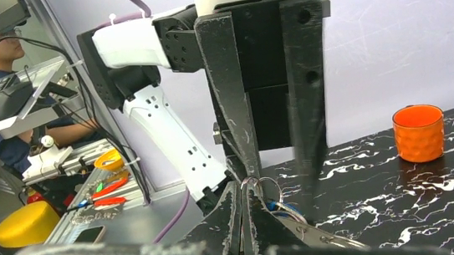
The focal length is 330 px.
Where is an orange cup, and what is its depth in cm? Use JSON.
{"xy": [419, 123], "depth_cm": 64.5}
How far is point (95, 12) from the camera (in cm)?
69.1
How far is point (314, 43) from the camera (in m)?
0.175
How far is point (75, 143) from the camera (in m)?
1.451
